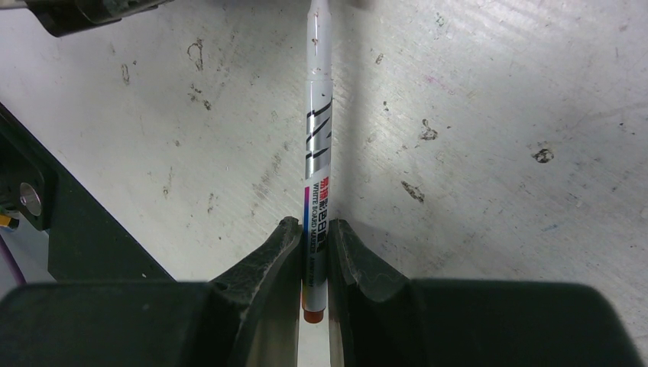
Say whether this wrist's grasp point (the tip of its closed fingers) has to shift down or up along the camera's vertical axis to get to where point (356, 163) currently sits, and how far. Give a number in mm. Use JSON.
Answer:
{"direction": "up", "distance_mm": 26}

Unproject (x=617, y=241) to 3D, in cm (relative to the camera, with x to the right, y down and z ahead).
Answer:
(9.4, 1.9, 10.4)

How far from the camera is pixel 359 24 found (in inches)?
4.82

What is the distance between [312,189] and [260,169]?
5.2cm

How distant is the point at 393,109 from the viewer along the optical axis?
0.126 m

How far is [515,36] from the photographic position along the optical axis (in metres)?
0.102

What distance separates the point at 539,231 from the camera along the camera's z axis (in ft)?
0.374

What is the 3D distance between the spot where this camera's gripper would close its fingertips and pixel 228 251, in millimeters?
70

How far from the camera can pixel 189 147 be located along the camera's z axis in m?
0.183

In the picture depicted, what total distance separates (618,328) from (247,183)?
0.509ft

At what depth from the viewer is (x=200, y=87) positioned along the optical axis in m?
0.167

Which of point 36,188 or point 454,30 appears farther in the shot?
point 36,188

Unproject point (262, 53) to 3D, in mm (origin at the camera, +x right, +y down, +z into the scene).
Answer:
(-26, -57, 145)

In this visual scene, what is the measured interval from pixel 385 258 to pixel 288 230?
50mm

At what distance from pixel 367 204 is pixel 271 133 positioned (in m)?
0.055

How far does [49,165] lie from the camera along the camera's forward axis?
264mm

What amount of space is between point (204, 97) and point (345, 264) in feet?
0.401

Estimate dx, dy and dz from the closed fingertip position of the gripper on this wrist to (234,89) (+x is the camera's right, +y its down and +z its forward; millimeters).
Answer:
(-39, -63, 8)

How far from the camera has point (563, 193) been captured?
108mm

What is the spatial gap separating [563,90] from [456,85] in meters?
0.031

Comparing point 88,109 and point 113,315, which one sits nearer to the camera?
point 113,315

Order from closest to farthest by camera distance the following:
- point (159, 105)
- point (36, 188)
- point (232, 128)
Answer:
point (232, 128) → point (159, 105) → point (36, 188)

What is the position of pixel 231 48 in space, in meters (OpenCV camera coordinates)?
(-0.042, -0.062, 0.152)

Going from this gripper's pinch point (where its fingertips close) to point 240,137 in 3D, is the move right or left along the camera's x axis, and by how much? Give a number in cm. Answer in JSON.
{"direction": "left", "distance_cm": 3.7}

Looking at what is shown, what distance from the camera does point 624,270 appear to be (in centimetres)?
10.6

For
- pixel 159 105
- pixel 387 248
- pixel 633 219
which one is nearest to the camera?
pixel 633 219

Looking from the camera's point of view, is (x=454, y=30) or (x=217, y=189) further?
(x=217, y=189)
